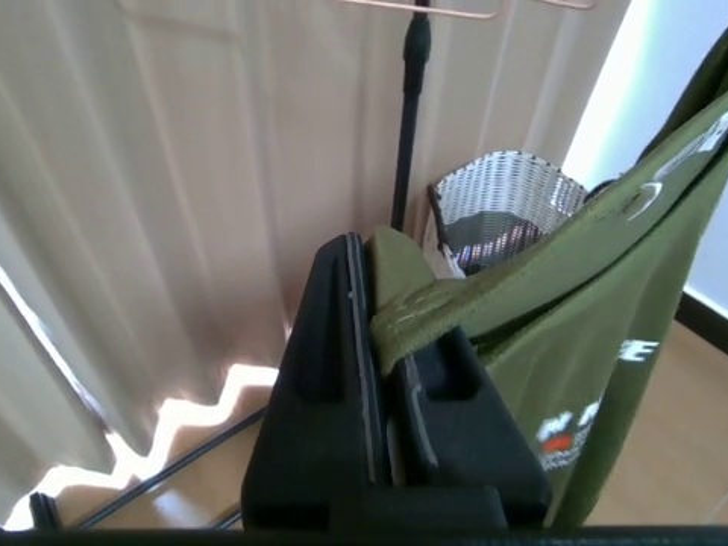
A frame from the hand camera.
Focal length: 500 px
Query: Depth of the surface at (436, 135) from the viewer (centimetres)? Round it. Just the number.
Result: 109
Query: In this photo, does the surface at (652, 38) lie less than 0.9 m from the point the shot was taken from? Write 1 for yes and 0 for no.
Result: 0
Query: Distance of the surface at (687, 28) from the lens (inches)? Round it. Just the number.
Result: 46
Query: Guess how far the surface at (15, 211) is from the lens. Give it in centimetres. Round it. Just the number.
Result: 62
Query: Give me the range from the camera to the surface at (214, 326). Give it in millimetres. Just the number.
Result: 1030
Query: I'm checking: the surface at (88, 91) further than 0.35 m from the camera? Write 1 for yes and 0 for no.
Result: 1
